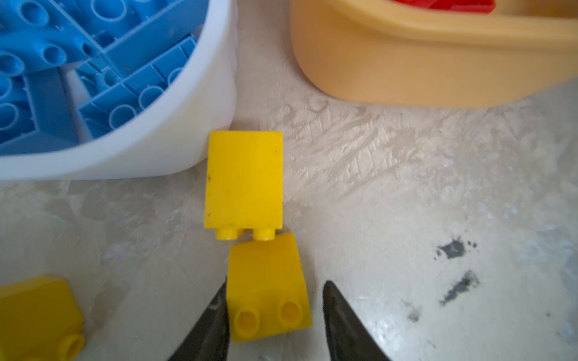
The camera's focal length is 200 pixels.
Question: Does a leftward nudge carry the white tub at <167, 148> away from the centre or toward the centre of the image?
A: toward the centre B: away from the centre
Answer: B: away from the centre

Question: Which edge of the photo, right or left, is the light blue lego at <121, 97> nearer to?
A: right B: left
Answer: B: left

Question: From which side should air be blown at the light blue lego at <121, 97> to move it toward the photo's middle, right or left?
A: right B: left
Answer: B: left

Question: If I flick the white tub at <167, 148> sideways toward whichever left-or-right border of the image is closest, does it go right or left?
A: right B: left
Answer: B: left

